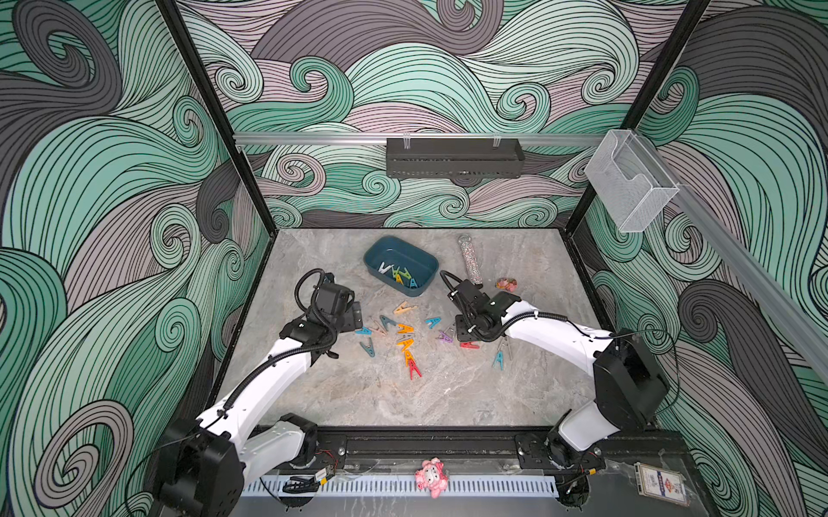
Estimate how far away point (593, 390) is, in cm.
84.5
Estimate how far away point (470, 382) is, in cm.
85.9
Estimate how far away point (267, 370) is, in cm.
49.6
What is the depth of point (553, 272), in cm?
110.5
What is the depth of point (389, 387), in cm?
85.4
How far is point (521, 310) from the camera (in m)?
0.588
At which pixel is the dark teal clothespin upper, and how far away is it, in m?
(385, 321), 0.968 m
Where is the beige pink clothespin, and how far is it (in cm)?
(380, 329), 94.7 cm
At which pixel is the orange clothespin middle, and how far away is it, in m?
(405, 344), 0.924 m
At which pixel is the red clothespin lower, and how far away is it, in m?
(413, 366), 0.879 m
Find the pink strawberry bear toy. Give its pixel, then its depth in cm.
(510, 284), 102.5 cm
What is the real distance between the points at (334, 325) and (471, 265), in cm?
57.6
